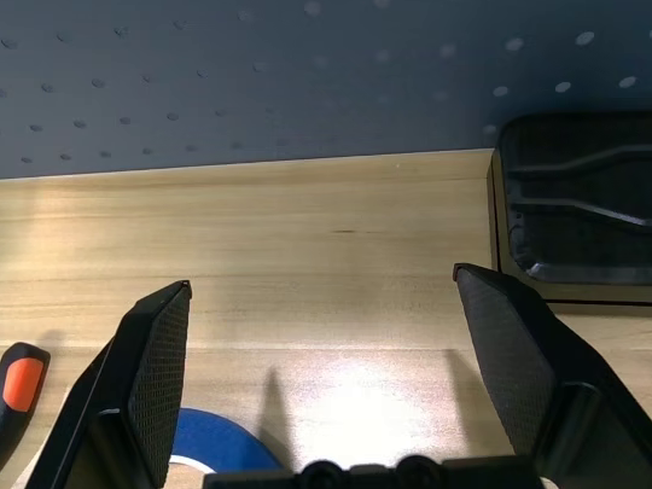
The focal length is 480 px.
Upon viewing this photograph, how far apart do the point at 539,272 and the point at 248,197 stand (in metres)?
0.151

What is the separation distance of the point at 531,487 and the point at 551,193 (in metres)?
0.169

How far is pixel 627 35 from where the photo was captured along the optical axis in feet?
0.667

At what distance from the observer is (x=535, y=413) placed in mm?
89

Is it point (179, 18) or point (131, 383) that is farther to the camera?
point (179, 18)

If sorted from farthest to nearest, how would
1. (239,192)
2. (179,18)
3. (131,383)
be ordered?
(239,192), (179,18), (131,383)

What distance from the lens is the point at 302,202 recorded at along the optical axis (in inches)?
10.22

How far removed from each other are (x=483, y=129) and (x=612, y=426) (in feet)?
0.656

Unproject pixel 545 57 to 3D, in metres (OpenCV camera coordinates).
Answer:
(0.095, -0.081, 0.213)

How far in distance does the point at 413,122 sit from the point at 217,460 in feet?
0.612

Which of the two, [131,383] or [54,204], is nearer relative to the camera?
[131,383]

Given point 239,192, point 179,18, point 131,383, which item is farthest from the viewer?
point 239,192

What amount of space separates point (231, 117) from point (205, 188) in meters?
0.044

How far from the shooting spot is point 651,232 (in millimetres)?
196

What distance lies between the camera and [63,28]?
8.04 inches

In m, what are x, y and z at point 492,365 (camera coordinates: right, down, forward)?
(0.038, 0.027, 0.109)

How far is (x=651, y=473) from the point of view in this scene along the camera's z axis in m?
0.068

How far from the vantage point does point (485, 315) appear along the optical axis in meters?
0.113

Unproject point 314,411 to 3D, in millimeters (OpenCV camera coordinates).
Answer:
(-5, 73, 206)

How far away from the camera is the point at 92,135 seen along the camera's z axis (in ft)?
0.871

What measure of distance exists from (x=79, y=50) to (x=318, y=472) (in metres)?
0.225

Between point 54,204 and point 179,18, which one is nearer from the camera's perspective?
point 179,18

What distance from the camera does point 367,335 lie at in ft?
0.725
